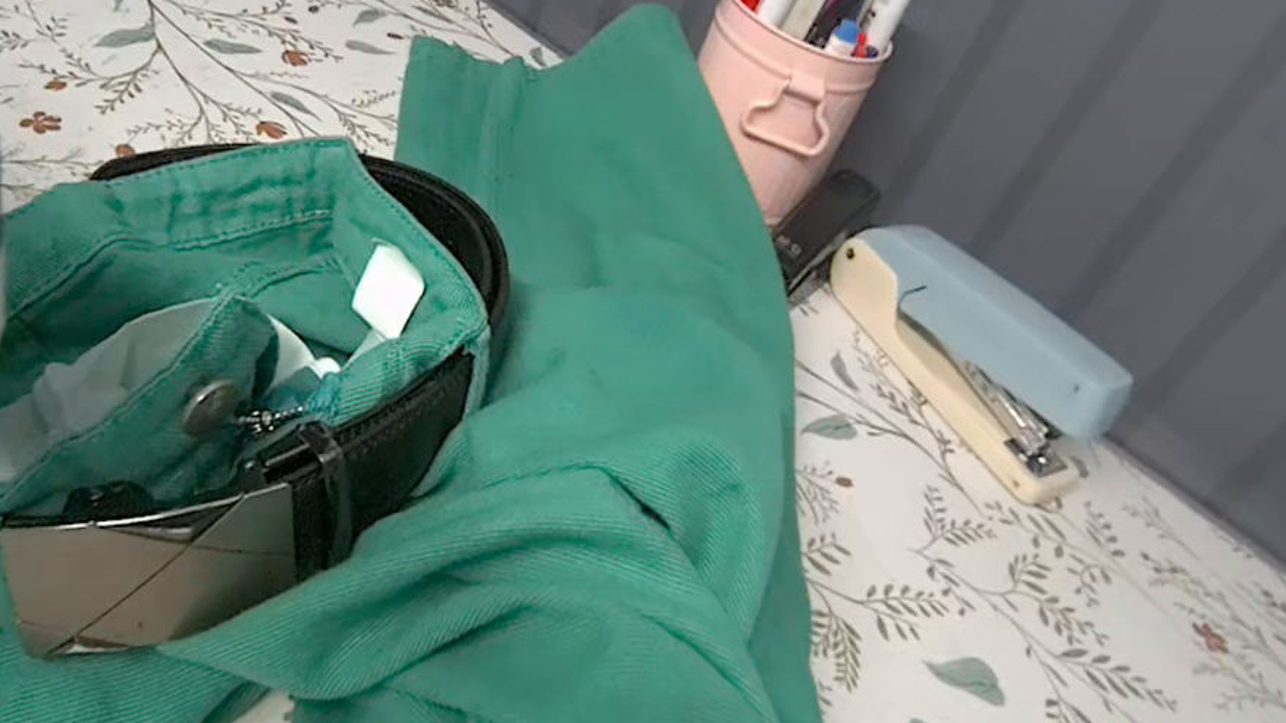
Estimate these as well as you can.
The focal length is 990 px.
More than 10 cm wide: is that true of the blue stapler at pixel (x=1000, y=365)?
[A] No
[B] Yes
A
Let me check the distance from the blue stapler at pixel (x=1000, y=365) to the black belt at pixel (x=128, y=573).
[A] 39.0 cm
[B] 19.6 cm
A
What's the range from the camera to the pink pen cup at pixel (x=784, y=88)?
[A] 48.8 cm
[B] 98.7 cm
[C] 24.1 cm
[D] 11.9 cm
A
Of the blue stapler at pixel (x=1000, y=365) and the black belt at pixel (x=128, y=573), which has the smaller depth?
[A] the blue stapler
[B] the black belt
B
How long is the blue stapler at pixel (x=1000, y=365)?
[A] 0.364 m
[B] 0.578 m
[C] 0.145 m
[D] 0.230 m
C
